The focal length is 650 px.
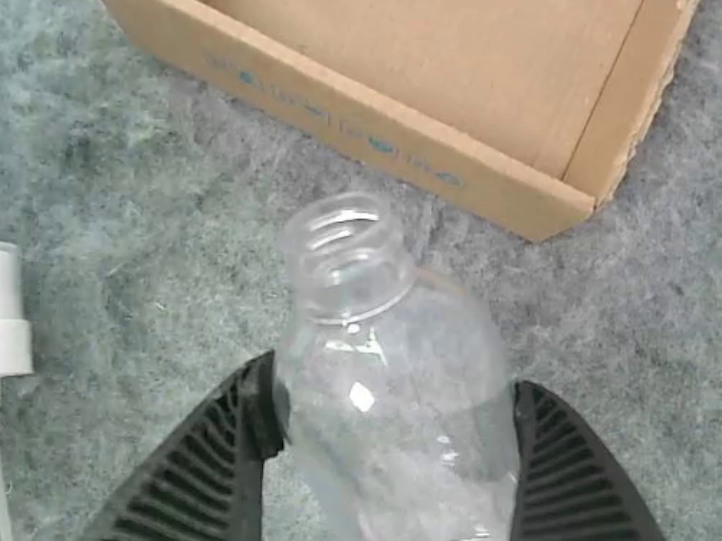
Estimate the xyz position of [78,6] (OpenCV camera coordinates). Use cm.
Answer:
(-10.1, -9.4, 24.2)

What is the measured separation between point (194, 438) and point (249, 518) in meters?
0.02

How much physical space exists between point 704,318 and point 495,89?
11.1 cm

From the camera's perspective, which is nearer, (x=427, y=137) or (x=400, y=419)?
(x=400, y=419)

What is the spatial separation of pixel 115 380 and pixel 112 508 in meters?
0.14

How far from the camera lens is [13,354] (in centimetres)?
20.5

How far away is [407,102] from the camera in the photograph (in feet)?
0.77

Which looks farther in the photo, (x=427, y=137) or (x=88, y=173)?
(x=88, y=173)

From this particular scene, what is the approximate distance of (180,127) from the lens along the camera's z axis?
0.23 meters

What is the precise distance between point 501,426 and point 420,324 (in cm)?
2.5

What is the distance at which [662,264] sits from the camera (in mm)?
227

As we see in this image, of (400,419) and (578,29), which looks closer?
(400,419)

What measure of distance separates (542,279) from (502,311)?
0.73 inches

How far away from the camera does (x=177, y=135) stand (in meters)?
0.23

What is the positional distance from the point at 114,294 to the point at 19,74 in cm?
8.6

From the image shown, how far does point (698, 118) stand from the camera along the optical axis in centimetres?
23.7

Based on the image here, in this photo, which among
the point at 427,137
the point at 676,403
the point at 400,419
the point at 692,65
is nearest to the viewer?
the point at 400,419

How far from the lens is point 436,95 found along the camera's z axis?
9.29 inches

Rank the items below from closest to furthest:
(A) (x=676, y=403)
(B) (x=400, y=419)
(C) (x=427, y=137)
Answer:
1. (B) (x=400, y=419)
2. (C) (x=427, y=137)
3. (A) (x=676, y=403)

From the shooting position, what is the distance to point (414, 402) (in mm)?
121

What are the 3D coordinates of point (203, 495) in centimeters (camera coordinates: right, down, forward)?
(-2.3, 3.3, 9.7)

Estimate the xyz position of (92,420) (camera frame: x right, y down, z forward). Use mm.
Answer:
(-87, 49, 216)

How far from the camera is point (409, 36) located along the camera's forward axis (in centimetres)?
24.0
